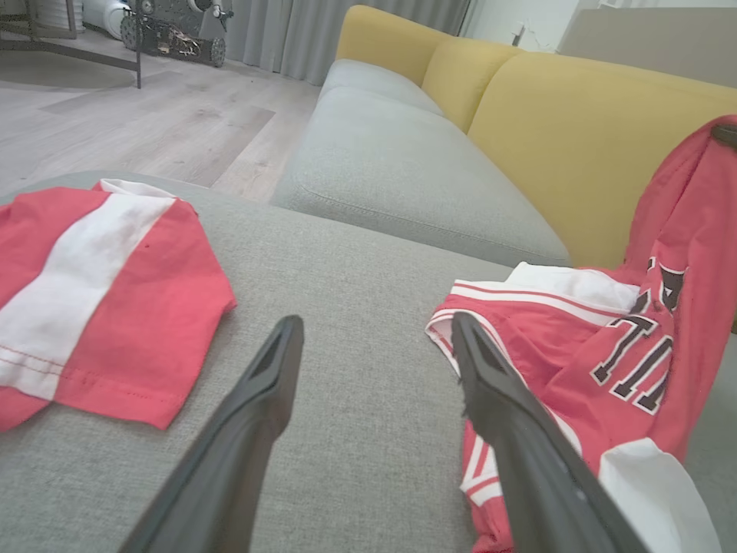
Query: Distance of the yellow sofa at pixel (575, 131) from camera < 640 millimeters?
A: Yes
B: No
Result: B
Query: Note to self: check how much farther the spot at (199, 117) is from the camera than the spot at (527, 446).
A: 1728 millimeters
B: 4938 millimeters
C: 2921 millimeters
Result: A
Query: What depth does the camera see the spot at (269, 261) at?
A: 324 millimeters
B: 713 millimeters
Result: A
